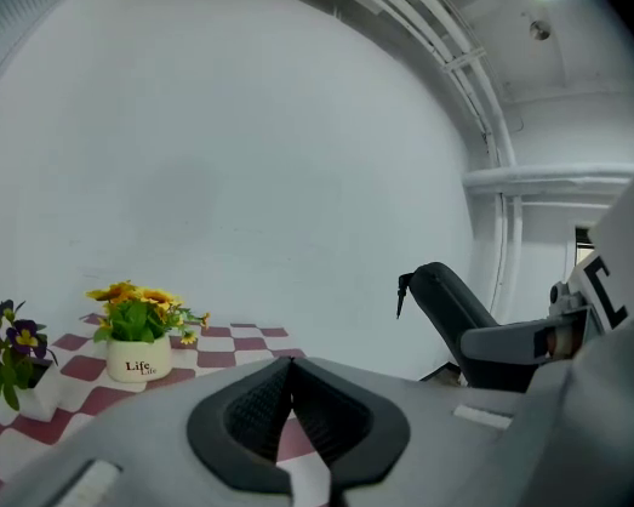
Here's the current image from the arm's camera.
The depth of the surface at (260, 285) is 22.8 inches.
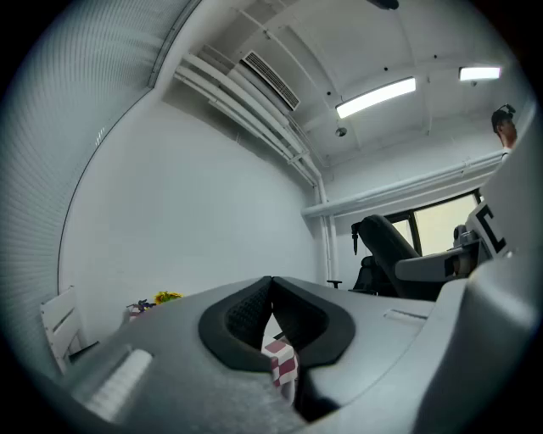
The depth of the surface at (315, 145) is 92.0 inches.
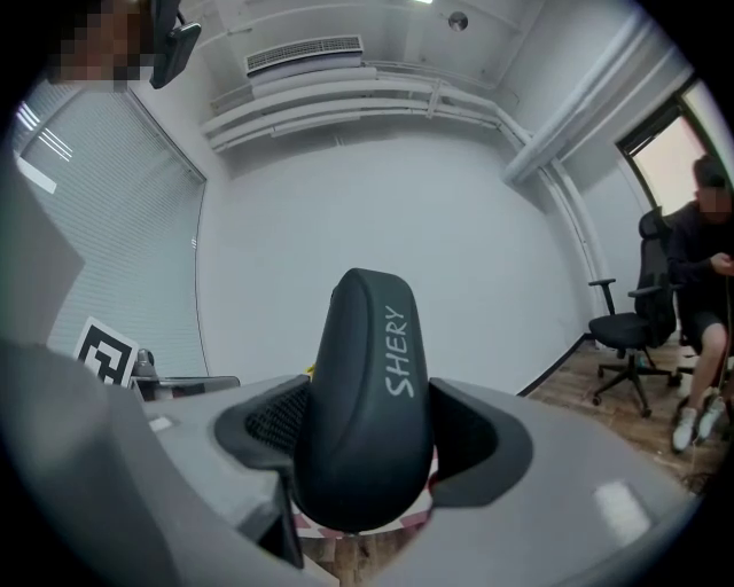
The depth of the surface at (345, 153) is 49.8 inches.
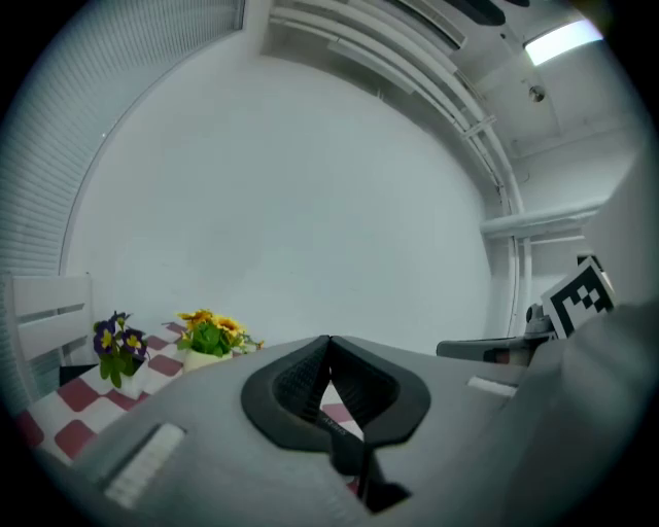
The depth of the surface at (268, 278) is 23.4 inches.
